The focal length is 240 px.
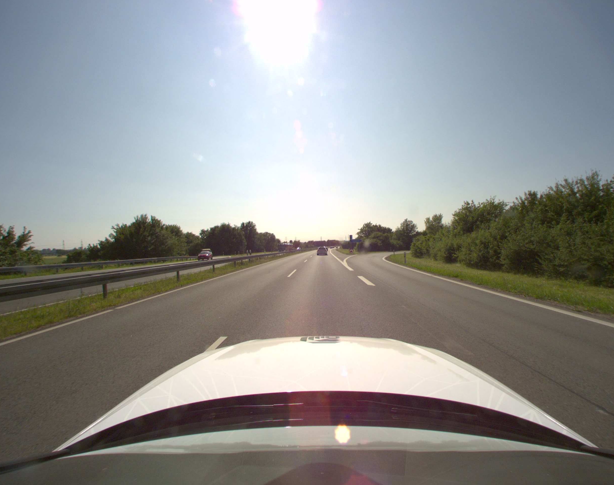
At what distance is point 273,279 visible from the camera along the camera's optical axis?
11485 millimetres

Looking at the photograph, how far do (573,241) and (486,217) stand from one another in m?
12.0

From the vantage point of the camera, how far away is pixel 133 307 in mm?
6552

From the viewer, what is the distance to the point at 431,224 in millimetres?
77341

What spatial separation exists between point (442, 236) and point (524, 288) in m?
24.0

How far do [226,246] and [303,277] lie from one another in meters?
70.2

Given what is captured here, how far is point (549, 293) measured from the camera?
6758 millimetres

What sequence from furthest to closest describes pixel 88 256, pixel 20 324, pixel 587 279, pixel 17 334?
pixel 88 256 > pixel 587 279 > pixel 20 324 > pixel 17 334

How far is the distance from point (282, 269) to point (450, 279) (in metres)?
10.3

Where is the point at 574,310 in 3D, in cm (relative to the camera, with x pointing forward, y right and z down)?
(534, 620, 157)

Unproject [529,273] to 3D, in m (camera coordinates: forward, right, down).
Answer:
(14.08, 13.49, 1.85)

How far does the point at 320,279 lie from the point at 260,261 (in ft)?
46.6

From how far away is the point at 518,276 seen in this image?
1348 cm

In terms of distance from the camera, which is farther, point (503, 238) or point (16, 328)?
point (503, 238)

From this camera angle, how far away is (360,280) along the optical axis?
1071 centimetres

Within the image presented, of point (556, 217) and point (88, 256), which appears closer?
point (556, 217)

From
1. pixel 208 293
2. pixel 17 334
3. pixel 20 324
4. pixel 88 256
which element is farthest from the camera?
pixel 88 256

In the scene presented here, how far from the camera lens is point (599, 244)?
10.7 meters

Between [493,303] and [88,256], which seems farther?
[88,256]

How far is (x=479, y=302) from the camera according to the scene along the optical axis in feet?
20.5

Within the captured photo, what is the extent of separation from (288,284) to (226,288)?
2.34 m

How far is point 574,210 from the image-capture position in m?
14.8

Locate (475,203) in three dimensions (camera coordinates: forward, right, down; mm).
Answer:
(25447, 18299, -4114)
